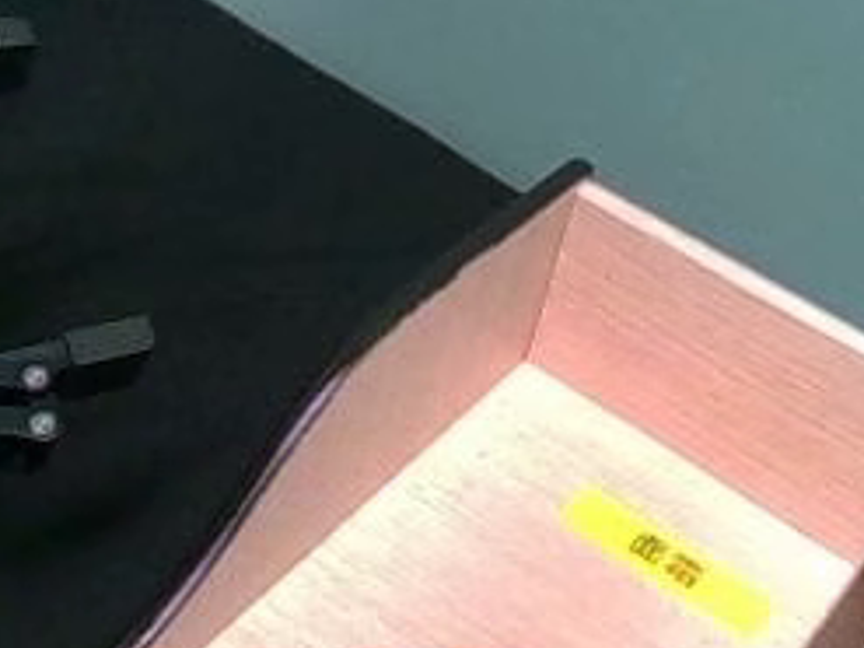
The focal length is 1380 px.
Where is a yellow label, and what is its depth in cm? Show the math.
Position in the image: (599, 516)
Endpoints: (570, 499), (764, 618)
Apparent size = √((764 − 570)² + (618 − 499)²) = 228 px
Real size ≈ 4.9 cm
Depth = focal length × real size / apparent size = 1380 × 4.9 / 228 = 29.7 cm
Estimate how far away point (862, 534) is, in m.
0.30
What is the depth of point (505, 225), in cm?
28.8
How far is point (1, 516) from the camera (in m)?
0.39
